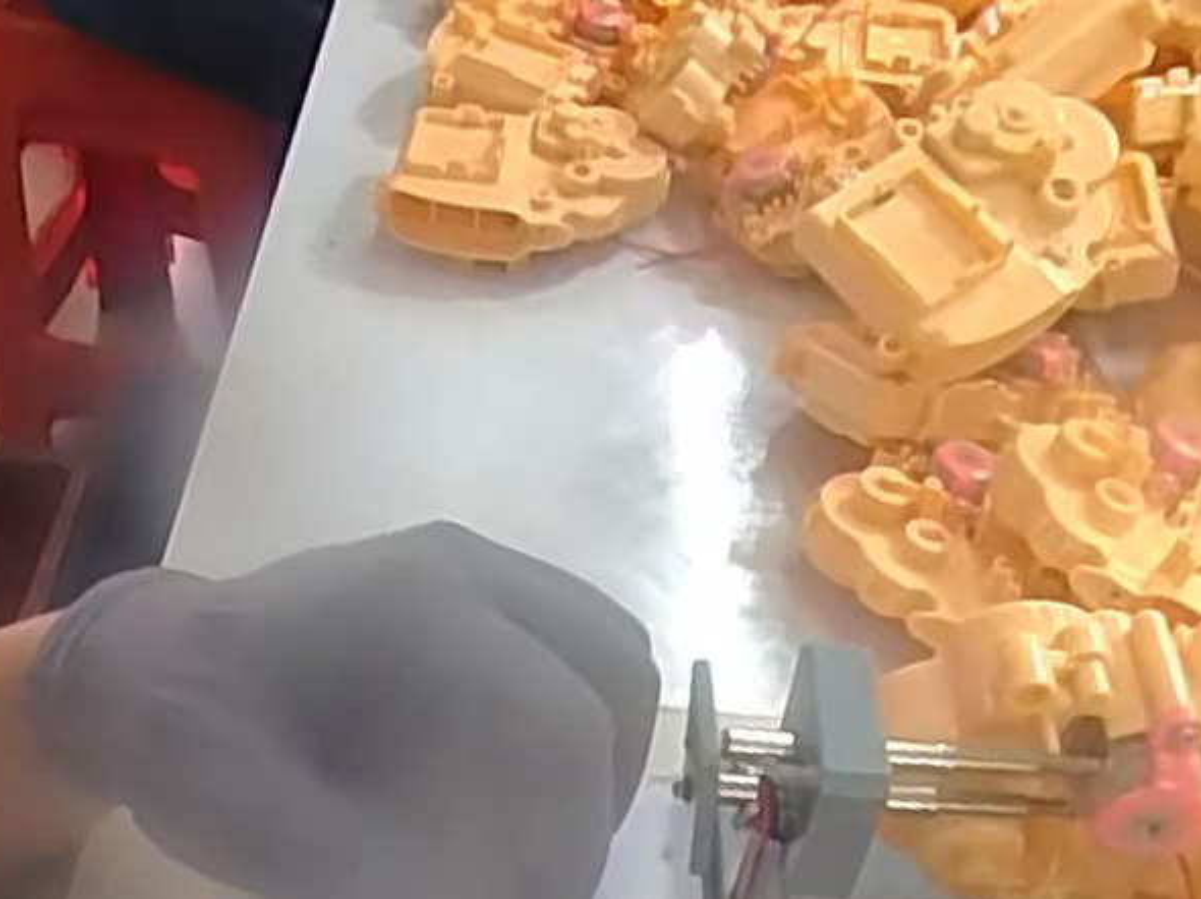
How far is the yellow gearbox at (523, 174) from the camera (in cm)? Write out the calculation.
Edge pixels: (380, 185), (670, 185)
Real size ≈ 10.8 cm
Size in pixels = 670 - 380 = 290 px
Focal length ≈ 1430 px
Distance from the camera = focal length × real size / size in pixels = 1430 × 10.8 / 290 = 53.3 cm
